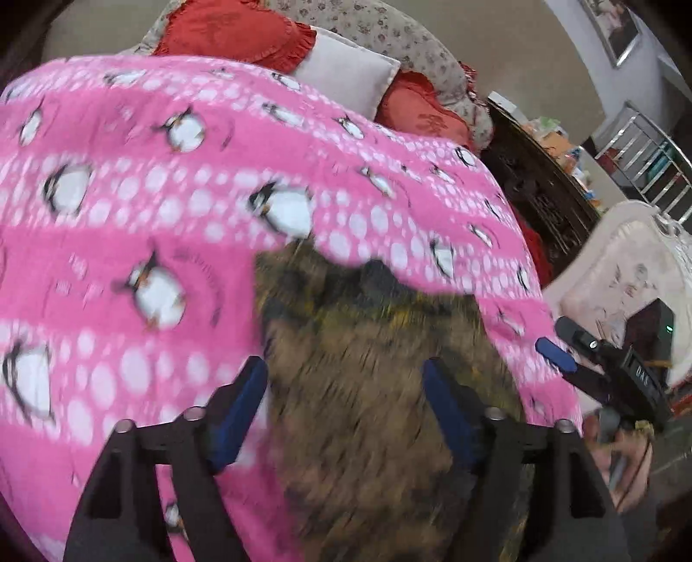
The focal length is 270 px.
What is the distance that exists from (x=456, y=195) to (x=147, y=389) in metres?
0.443

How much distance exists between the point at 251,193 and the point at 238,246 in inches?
1.78

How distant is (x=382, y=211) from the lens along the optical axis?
24.1 centimetres

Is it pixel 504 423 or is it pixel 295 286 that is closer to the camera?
pixel 504 423

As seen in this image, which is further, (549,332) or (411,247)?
(549,332)

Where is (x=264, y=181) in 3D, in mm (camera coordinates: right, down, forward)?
(-64, -85, 191)

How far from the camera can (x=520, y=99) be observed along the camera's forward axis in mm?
980

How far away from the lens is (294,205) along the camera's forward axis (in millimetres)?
200

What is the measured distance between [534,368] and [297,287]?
34.7cm

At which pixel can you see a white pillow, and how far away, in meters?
(346, 73), 0.532 meters

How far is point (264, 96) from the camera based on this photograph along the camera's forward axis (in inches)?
9.34

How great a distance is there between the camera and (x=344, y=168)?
23.6 cm

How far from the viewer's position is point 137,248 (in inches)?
5.37

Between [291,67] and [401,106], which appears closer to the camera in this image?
[291,67]

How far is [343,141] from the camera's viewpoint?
0.285 meters

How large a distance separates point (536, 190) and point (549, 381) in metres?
0.955

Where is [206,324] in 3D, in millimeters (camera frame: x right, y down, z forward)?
(-78, 20, 134)

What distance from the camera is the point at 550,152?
2.863 feet

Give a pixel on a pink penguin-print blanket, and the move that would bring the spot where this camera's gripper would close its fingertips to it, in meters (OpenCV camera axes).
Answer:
[129,225], offset (-0.151, -0.080, 0.006)

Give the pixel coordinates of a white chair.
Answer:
(626, 259)
